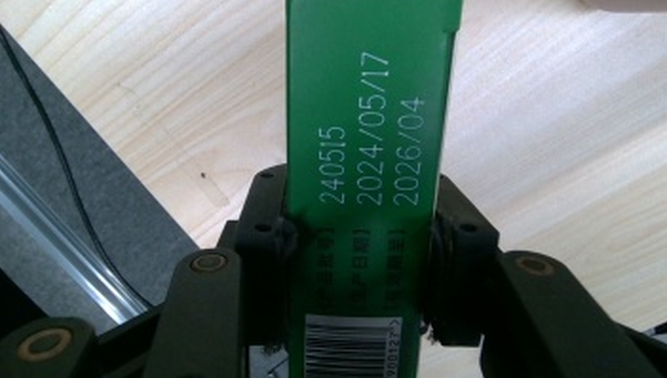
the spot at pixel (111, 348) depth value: 0.065 m
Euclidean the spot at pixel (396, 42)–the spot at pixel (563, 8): 0.185 m
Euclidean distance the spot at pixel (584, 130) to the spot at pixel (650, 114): 0.034 m
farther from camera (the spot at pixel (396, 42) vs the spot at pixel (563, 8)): the spot at pixel (563, 8)
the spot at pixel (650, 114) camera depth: 0.228 m
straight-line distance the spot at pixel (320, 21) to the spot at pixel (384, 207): 0.035 m
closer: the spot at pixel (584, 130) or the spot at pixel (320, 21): the spot at pixel (320, 21)
